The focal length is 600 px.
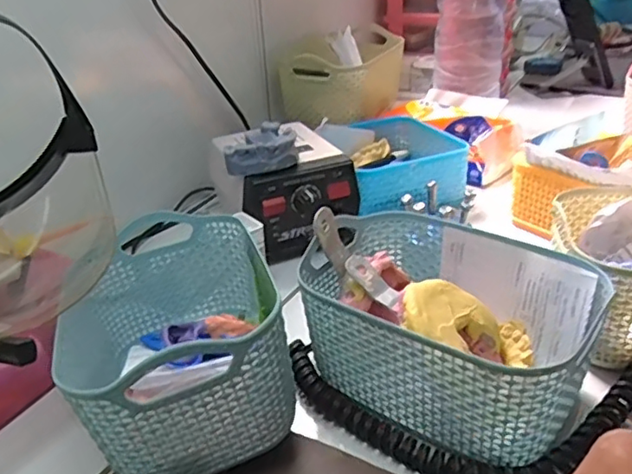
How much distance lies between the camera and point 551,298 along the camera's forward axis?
14.34 inches

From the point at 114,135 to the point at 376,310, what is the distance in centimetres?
43.0

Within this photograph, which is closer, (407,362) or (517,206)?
(407,362)

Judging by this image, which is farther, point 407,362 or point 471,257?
point 471,257

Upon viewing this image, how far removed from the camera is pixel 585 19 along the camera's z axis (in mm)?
847

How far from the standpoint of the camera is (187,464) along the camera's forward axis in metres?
0.303

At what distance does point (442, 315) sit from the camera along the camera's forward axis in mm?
344

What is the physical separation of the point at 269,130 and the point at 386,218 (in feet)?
0.526

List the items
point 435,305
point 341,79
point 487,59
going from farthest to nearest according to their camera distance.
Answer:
point 487,59, point 341,79, point 435,305

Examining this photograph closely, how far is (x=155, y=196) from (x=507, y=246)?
0.442 meters

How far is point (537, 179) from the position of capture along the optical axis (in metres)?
0.524

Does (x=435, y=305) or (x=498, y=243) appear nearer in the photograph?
(x=435, y=305)

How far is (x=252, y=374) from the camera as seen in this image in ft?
0.969

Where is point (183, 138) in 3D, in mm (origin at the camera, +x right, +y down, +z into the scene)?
(-148, -110, 672)

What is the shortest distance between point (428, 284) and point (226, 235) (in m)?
0.151

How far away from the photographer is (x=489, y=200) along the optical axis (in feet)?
2.010

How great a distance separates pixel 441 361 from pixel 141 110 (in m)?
0.484

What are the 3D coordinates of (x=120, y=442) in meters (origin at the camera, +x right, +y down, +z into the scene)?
(-0.095, 0.100, 0.292)

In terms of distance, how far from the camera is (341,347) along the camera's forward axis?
351mm

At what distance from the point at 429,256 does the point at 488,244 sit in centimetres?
4.5

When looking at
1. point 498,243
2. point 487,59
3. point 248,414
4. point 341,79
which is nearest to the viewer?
point 248,414

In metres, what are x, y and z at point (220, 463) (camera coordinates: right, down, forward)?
(-0.050, 0.117, 0.312)

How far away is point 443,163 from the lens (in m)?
0.571
